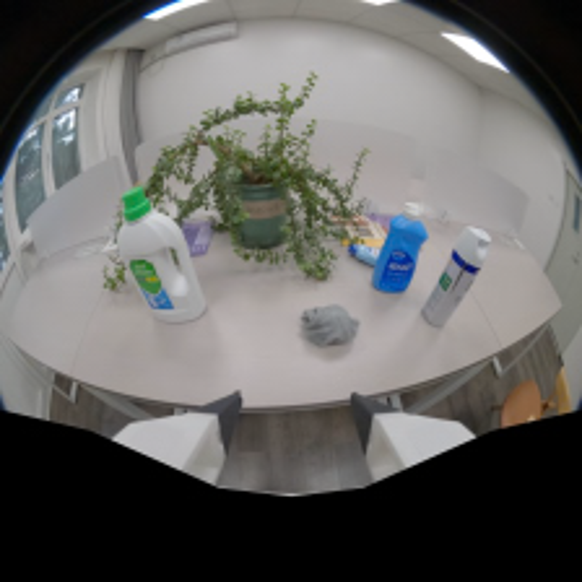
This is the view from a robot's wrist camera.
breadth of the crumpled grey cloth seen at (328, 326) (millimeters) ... 87
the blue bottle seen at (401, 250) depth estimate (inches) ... 15.0
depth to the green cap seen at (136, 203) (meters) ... 0.236
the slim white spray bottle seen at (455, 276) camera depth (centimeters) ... 31.3
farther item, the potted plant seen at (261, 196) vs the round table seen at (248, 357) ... potted plant
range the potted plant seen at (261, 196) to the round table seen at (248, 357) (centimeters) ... 32.0
